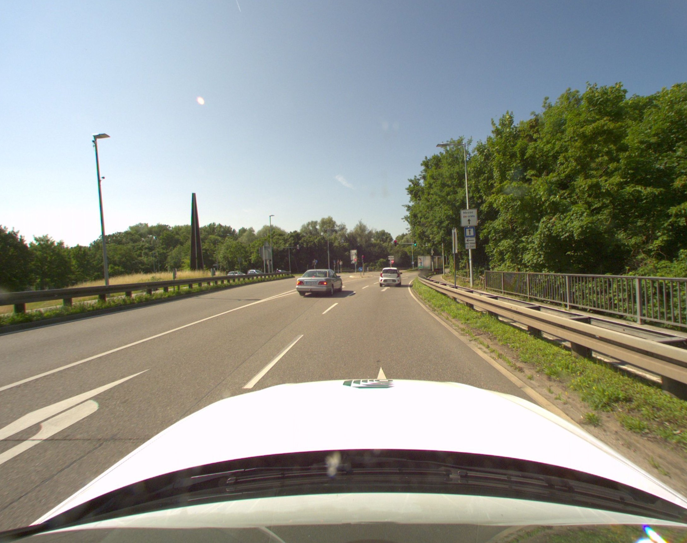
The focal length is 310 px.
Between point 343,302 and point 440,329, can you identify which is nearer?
point 440,329

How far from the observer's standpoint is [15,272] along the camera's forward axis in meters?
62.8

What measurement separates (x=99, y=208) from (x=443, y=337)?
18359 millimetres

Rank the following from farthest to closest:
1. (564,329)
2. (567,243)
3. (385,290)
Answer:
(385,290), (567,243), (564,329)

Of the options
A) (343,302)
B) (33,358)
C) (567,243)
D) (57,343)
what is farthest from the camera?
(343,302)

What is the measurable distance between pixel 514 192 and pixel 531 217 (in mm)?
2354

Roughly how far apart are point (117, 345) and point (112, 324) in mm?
3221

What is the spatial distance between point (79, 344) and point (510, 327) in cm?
913

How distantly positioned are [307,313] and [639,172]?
12.2 m

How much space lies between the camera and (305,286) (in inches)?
601

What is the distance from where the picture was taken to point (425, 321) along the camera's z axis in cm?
858

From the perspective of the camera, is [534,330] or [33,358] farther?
[33,358]

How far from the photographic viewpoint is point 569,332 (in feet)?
13.1

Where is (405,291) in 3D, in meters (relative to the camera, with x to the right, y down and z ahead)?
(4.29, 1.30, 20.60)

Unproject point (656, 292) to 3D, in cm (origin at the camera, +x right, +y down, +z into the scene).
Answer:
(766, 51, 695)

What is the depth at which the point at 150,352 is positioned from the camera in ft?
19.8

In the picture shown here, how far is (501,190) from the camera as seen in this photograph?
12.2 meters

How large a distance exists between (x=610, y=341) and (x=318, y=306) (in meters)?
10.1

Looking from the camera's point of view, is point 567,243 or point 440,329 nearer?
point 440,329

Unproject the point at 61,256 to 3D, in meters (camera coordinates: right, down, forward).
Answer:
(-66.56, -3.61, 77.52)

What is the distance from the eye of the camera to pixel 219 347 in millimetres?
6306

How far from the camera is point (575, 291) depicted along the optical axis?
909cm

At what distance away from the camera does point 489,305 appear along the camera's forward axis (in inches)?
276
